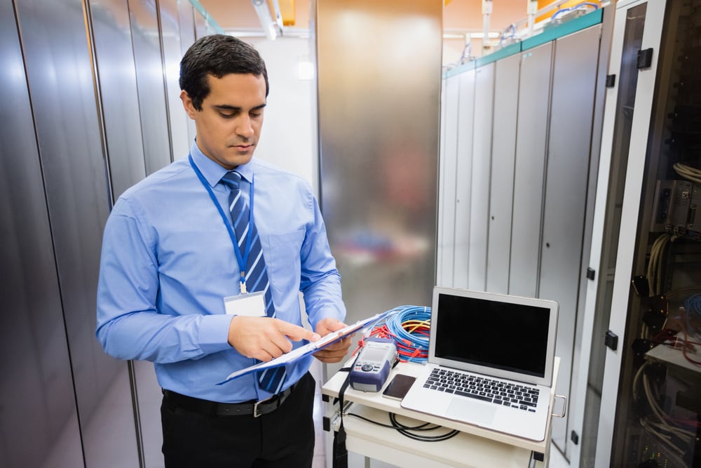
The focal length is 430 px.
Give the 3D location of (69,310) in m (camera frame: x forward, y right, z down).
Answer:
(1.61, -1.05, 0.29)

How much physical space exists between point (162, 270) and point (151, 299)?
8 centimetres

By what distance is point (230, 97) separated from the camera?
109cm

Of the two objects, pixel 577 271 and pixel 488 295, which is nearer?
pixel 488 295

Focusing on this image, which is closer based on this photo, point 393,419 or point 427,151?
point 393,419

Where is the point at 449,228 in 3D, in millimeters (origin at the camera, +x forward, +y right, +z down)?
(4559, 1052, -59)

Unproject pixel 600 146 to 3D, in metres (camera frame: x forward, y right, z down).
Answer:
(2.13, 1.24, -0.43)

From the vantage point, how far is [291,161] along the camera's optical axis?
596 cm

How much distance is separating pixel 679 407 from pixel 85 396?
7.83ft

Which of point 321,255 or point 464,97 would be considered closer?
point 321,255

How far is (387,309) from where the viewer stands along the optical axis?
2.51 metres

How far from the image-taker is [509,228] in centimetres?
319

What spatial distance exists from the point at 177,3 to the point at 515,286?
2968 millimetres

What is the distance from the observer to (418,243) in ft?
8.14

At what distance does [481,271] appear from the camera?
3682mm

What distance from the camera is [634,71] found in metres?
1.85

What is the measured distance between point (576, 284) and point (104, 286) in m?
2.27

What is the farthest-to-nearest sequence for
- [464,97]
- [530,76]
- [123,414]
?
[464,97] > [530,76] > [123,414]

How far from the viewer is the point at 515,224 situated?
309 cm

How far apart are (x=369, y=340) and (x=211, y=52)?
3.94 feet

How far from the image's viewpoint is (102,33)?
69.1 inches

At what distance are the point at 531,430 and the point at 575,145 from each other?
1.65 meters

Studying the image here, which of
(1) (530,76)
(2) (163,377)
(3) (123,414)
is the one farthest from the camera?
(1) (530,76)
